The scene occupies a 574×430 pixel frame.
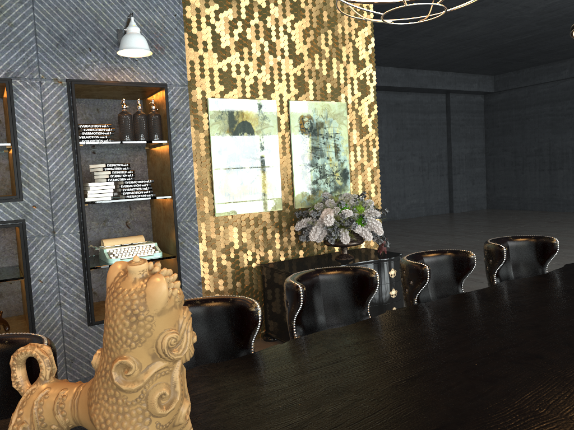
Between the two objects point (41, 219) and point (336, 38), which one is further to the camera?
point (336, 38)

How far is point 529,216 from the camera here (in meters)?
13.8

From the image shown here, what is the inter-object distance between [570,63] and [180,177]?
13.7 m

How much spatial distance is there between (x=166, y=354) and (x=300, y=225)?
3.69 m

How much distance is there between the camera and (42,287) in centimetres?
360

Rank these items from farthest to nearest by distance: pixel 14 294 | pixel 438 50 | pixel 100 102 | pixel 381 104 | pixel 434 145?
1. pixel 434 145
2. pixel 381 104
3. pixel 438 50
4. pixel 100 102
5. pixel 14 294

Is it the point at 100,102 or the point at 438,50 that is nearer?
the point at 100,102

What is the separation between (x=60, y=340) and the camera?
3.67 metres

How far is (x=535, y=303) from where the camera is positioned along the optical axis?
232 centimetres

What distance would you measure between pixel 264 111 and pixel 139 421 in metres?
4.01

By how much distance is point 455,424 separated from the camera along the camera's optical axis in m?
1.28

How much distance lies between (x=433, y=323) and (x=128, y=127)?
110 inches

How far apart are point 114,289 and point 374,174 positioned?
4768mm

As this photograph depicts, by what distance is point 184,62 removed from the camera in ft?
13.4

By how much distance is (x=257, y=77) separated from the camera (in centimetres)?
474

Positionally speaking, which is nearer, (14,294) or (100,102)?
(14,294)

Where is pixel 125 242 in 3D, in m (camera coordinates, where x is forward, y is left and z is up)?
(4.25, 1.38, -0.28)

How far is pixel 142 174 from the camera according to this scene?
14.9ft

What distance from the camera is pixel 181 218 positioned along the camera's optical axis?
4127 mm

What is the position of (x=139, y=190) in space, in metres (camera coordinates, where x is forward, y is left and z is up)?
(3.99, 1.18, 0.16)

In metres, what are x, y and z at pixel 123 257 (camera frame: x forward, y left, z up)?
(3.90, 1.28, -0.37)

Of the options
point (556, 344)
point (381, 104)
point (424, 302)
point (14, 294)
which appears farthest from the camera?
point (381, 104)

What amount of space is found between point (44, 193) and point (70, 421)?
113 inches
